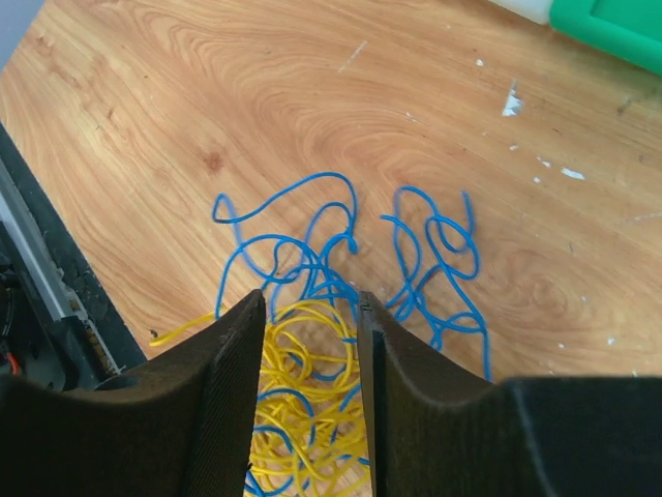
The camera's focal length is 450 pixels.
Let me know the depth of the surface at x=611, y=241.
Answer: 16.6cm.
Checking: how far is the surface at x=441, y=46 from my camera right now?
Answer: 22.0cm.
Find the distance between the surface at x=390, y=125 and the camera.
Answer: 22.3cm.
